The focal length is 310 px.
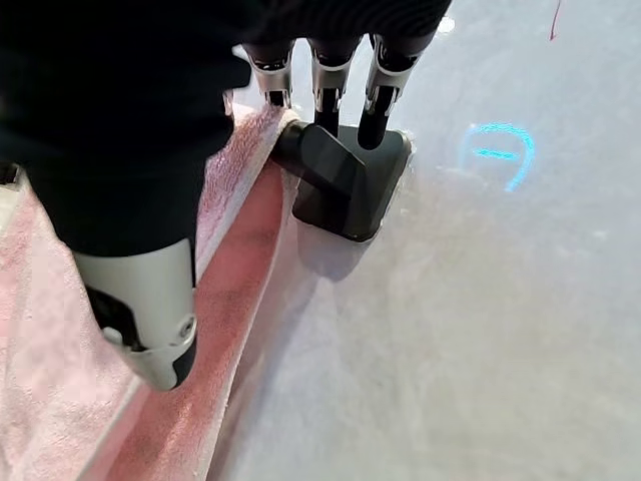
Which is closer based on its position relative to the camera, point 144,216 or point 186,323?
point 144,216

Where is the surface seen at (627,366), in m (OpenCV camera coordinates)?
(0.158, 0.054, 0.152)

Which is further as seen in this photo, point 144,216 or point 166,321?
point 166,321

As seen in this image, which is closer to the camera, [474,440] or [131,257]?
[131,257]

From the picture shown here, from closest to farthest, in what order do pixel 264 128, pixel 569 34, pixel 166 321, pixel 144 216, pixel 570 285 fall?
1. pixel 144 216
2. pixel 166 321
3. pixel 264 128
4. pixel 570 285
5. pixel 569 34

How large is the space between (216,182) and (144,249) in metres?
0.091

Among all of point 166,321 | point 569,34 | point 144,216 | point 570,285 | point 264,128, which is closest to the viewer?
point 144,216

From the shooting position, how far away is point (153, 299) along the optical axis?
0.229 ft

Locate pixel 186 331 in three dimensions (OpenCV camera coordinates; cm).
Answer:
(-3.1, 2.0, 8.3)

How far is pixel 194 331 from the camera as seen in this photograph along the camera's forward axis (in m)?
0.087

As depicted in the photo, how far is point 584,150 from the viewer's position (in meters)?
0.188

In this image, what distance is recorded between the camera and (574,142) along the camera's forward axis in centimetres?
19.1

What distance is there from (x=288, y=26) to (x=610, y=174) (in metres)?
0.210

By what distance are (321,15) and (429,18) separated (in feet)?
0.102

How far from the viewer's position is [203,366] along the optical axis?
0.618 ft

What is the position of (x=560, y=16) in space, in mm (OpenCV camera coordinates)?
(173, -161, 209)

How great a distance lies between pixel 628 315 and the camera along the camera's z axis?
16.0 cm

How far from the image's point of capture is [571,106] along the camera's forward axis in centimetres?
19.5

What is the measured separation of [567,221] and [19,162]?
0.237 meters

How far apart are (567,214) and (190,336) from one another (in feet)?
0.696

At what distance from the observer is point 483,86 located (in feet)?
0.724

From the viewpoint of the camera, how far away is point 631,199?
17.6 centimetres
